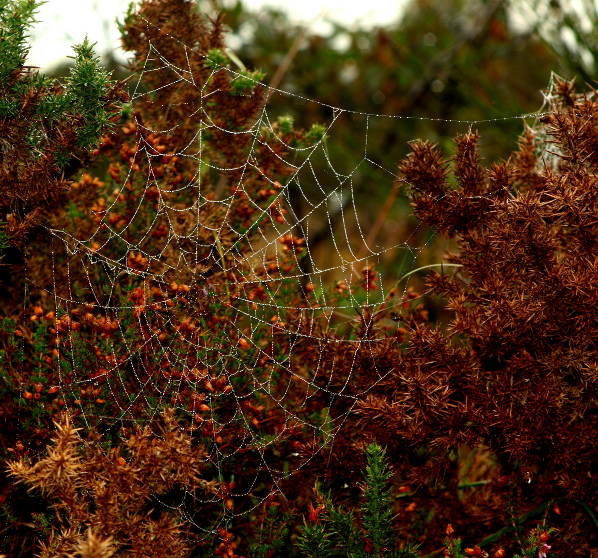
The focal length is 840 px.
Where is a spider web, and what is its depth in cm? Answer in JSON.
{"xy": [223, 295], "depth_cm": 48.0}
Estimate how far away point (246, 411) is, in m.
0.456
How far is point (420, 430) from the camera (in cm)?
41.9
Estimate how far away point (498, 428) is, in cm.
41.7
